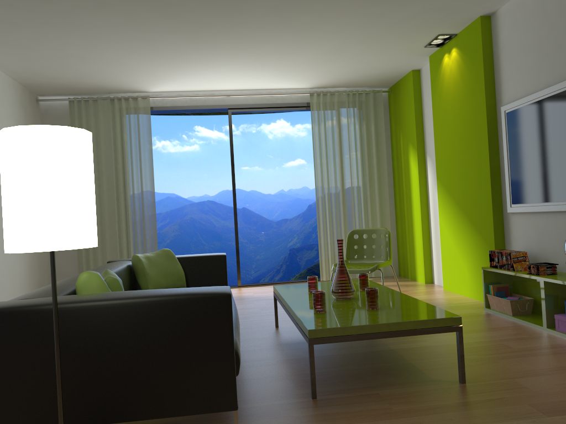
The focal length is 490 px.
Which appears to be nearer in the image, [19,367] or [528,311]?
[19,367]

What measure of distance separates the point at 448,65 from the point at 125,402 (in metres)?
4.55

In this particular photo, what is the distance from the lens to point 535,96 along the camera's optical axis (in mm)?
3845

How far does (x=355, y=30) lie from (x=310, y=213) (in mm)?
8378

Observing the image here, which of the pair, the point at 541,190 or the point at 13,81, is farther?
the point at 13,81

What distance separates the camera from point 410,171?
626 centimetres

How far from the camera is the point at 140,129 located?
633 centimetres

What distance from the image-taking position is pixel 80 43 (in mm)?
4548

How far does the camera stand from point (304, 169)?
1284 centimetres

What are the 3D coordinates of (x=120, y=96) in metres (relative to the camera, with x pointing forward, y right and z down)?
(6.45, -2.14, -1.52)

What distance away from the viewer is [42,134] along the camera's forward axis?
153cm

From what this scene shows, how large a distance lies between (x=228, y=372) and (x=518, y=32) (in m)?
3.70

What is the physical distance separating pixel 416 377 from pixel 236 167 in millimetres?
10549

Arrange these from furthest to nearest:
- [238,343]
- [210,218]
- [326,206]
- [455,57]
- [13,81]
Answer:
[210,218]
[326,206]
[13,81]
[455,57]
[238,343]

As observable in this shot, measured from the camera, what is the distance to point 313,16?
4233 mm

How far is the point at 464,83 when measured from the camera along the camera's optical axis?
4.79 m

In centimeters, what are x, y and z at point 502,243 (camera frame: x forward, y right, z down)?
(442, 198, 28)

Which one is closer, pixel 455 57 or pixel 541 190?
pixel 541 190

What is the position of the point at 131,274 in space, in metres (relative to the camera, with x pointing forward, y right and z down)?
(3.90, -1.21, 0.50)

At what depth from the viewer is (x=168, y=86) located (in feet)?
20.1

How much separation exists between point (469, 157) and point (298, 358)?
9.09 ft

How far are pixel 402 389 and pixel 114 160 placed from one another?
16.4 ft

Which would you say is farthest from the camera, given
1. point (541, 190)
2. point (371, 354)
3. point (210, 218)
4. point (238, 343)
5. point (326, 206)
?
point (210, 218)
